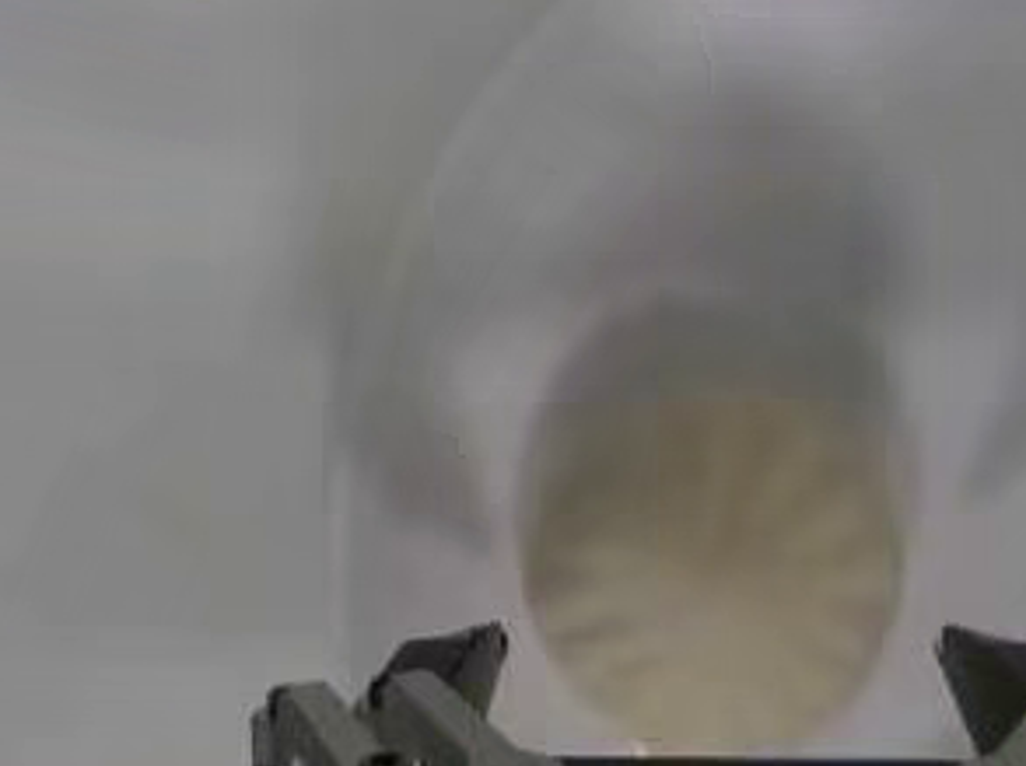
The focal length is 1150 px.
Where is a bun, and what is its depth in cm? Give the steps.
Position in the image: (705, 526)
Edges: (527, 571), (898, 571)
Apparent size = 898 - 527 = 371 px
True size ≈ 8.7 cm
Depth = focal length * true size / apparent size = 1150 * 8.7 / 371 = 27.0 cm
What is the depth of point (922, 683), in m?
0.273
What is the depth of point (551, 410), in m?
0.260
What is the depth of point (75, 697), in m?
0.261
